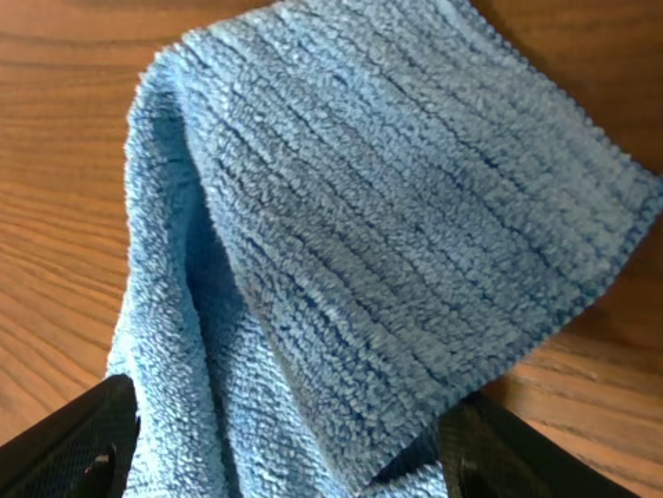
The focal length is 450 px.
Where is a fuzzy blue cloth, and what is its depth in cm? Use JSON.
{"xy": [394, 209], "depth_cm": 10.5}
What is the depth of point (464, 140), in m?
0.107
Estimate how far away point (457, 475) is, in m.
0.084
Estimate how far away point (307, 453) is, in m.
0.134
